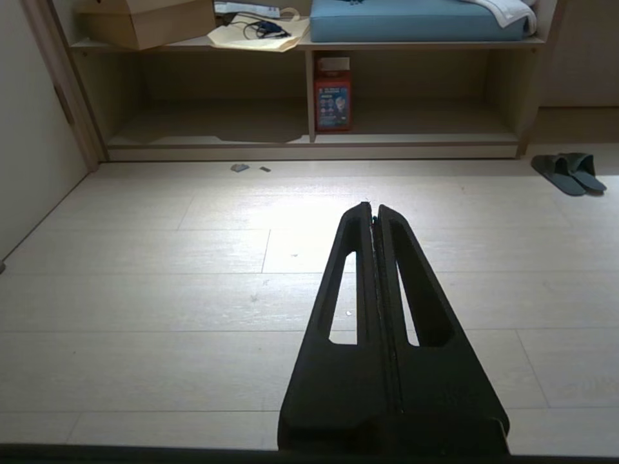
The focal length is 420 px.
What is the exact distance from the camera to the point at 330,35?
1387mm

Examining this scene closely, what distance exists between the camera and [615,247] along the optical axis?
44.60 inches

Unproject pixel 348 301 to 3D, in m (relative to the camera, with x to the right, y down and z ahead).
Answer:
(0.094, 0.163, 0.986)

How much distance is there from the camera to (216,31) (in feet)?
4.762

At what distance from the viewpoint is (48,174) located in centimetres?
142.3

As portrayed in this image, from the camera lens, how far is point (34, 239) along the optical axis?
1305mm

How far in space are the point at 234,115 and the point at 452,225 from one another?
1055mm

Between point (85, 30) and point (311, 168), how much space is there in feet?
2.978

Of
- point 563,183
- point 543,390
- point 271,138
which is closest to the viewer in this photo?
point 543,390

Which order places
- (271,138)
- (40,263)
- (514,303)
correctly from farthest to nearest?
(271,138), (40,263), (514,303)

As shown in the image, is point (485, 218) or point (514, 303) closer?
point (514, 303)

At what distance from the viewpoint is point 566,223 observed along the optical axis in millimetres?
1232

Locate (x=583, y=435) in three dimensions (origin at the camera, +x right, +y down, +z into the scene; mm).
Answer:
(497, 369, 721)

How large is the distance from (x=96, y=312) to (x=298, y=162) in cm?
88.3

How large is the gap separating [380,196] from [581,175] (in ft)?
2.406

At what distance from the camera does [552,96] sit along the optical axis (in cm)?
193.5

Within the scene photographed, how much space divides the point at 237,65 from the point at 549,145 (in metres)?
1.383

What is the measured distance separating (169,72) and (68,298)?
4.070ft

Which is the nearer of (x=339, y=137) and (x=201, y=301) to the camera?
(x=201, y=301)

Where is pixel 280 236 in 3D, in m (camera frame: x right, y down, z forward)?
(-0.082, 0.010, 1.250)

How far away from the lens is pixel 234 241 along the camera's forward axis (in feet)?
4.086

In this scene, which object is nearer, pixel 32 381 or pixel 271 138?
pixel 32 381

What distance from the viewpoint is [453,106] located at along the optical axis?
1.818 meters
